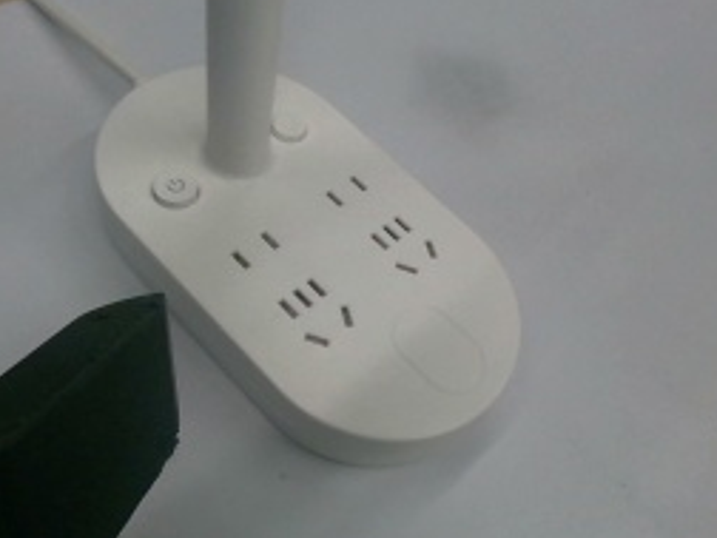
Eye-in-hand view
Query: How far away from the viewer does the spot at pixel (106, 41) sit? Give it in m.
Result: 0.294
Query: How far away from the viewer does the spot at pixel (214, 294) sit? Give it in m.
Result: 0.202
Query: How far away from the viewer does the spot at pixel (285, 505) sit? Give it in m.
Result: 0.203
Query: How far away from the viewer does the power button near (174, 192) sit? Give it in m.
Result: 0.216
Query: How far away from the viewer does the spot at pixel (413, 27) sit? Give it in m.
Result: 0.345
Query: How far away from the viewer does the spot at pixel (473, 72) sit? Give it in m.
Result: 0.335
